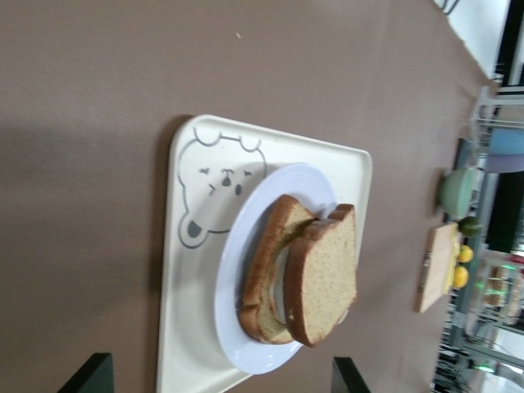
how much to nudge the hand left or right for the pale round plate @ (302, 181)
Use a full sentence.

Compared with the fingertips, the pale round plate @ (302, 181) sits off to the side by 0.067 meters right.

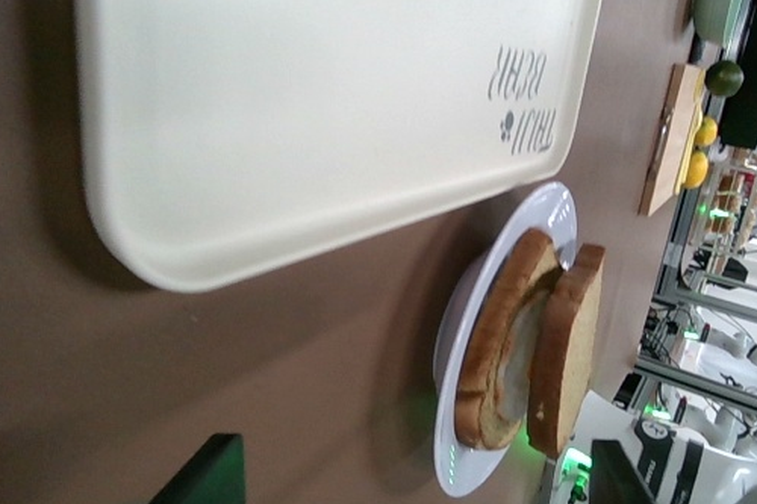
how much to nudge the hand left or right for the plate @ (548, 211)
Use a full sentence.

Compared with the fingertips, the plate @ (548, 211) sits off to the side by 0.073 meters right.

